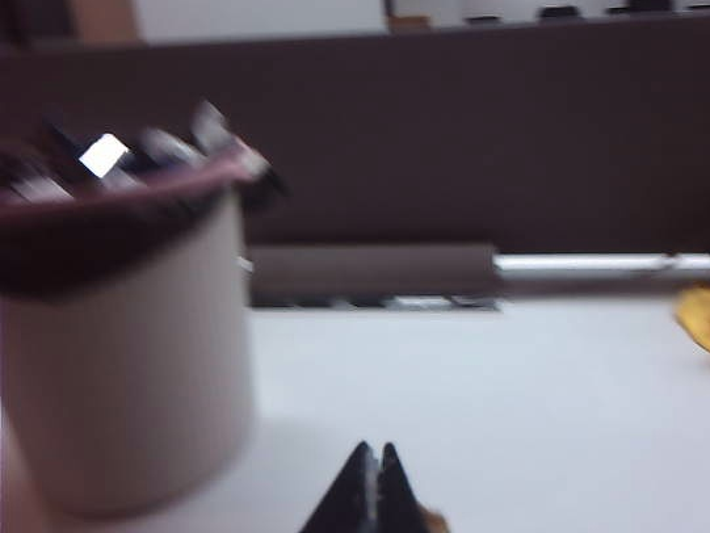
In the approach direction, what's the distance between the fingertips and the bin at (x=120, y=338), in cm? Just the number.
24.8
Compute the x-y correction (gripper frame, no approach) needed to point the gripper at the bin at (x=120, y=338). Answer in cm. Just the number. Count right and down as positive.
(-21.2, 21.2)
